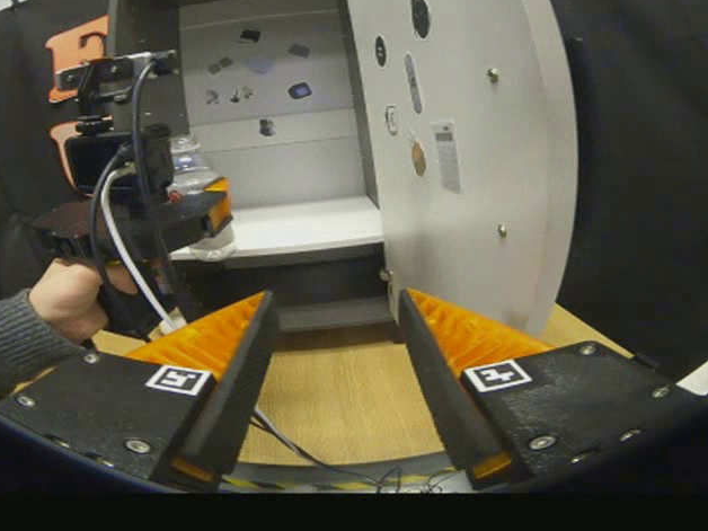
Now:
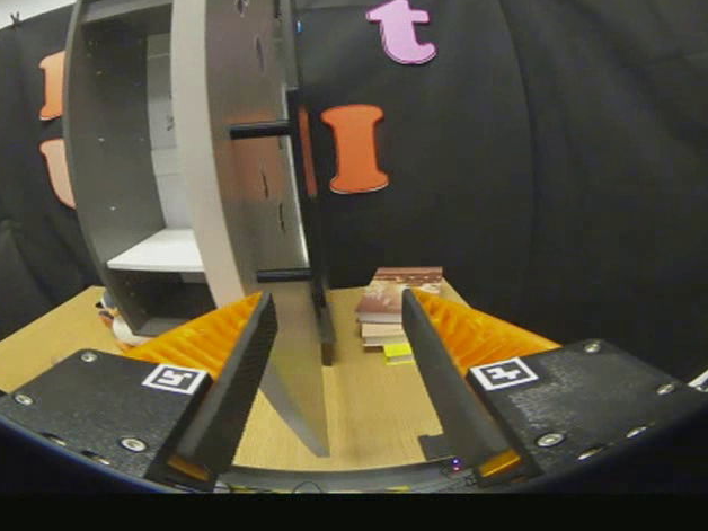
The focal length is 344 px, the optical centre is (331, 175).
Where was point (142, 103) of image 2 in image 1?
[178, 76]
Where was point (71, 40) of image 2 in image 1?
[115, 4]
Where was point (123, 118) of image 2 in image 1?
[166, 94]
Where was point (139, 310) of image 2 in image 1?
[197, 308]
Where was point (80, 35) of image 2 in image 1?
out of view
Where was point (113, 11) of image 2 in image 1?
out of view
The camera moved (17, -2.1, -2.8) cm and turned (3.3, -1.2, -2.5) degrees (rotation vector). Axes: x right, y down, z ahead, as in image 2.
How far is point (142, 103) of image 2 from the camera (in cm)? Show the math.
Same point in image 1: (178, 76)
Lens distortion: too large to triangulate
Estimated depth ≈ 79.0 cm
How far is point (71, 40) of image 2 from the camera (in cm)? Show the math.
Same point in image 1: (115, 4)
Lens distortion: too large to triangulate
Estimated depth ≈ 45.3 cm
